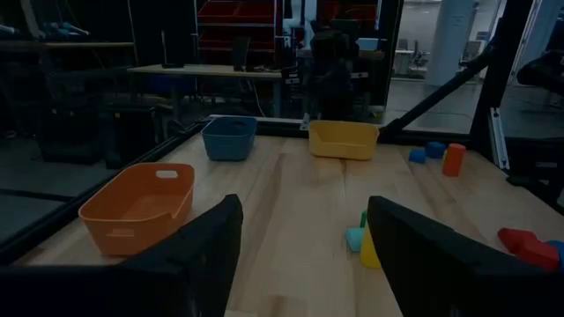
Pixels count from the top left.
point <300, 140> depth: 73.1 centimetres
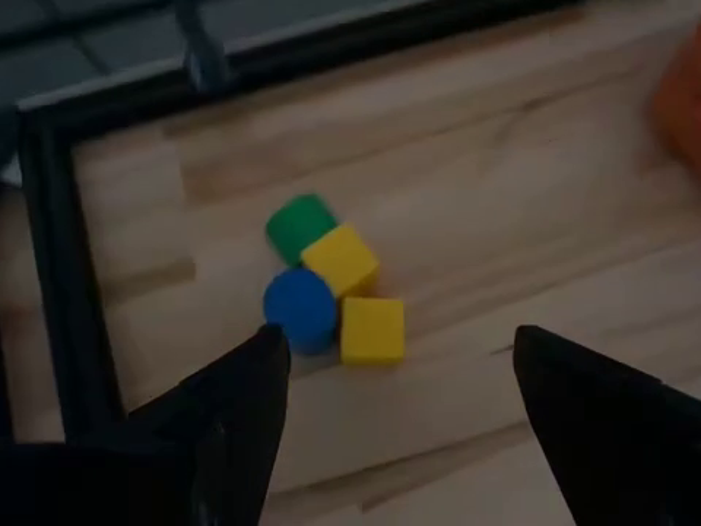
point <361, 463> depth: 22.9 centimetres
